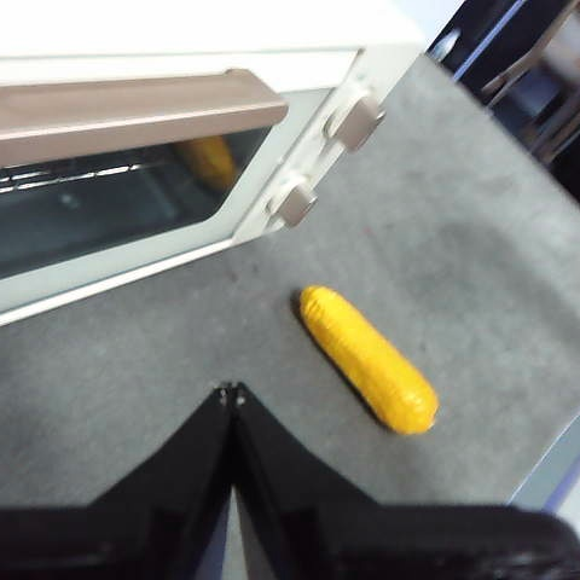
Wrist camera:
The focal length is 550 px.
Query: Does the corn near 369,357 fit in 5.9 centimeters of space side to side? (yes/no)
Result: Yes
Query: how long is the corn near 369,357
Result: Best guess, 13.6 centimeters.
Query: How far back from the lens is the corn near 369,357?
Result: Looks like 40.1 centimeters.
